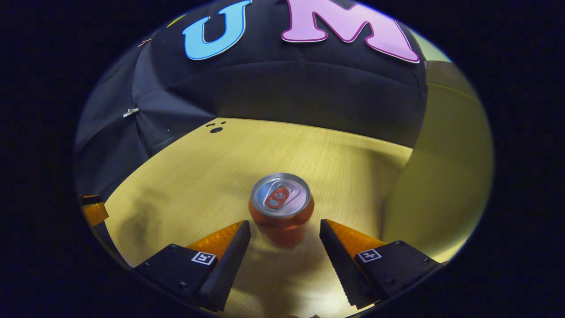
**Guess how far the spot at pixel column 377, row 133 is from the lens. In cm, please.**
38.4 centimetres

**From the camera, how far is the spot at pixel column 234, row 197? In cm, please.**
25.2 centimetres

**Who is nearer to the camera, the spot at pixel column 341, row 168 or the spot at pixel column 193, row 230?**
The spot at pixel column 193, row 230

**I need to know: is the spot at pixel column 382, row 149 nearer the camera than the spot at pixel column 172, row 127 is?**
Yes

**Please report the distance between the lens and the spot at pixel column 285, row 171. In cm, please.**
30.7 centimetres

**Not the pixel distance, the real one: how far is the spot at pixel column 234, row 197 from the spot at pixel column 382, row 149? In cm, please.**
43.2 centimetres

